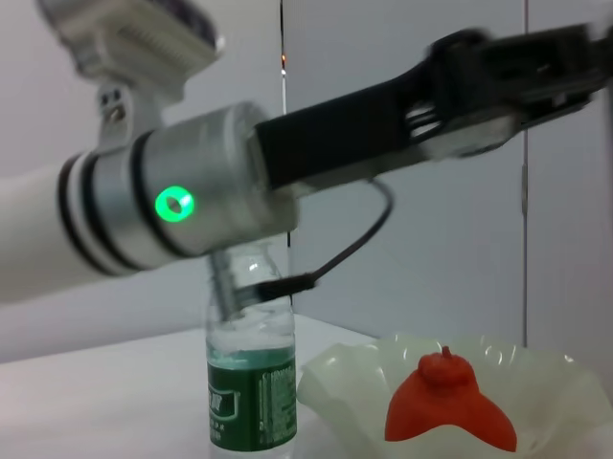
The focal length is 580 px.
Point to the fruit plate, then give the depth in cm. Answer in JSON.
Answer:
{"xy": [354, 378], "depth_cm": 48.0}

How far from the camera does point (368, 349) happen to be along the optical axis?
50.7 cm

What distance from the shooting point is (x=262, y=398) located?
1.209 feet

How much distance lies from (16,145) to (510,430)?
2.005ft

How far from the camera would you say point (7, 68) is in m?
0.676

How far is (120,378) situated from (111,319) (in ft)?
0.546

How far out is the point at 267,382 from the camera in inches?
14.54

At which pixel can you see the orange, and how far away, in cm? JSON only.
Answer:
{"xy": [445, 406], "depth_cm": 38.4}

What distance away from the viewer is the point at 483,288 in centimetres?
59.0

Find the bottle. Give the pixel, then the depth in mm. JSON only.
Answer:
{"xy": [251, 387], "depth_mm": 367}

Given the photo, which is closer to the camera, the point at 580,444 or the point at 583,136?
the point at 580,444

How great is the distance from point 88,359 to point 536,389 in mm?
488

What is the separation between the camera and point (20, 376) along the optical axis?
24.47 inches

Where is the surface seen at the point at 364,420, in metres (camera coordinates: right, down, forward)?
(0.040, 0.148, 0.455)

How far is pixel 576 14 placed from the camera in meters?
0.492

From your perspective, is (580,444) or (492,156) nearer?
(580,444)

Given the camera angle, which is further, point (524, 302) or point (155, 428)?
point (524, 302)

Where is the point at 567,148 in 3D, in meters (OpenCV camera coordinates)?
(0.221, -0.071, 0.507)

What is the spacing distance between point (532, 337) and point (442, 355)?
17.9 centimetres

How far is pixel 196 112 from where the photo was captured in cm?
79.2
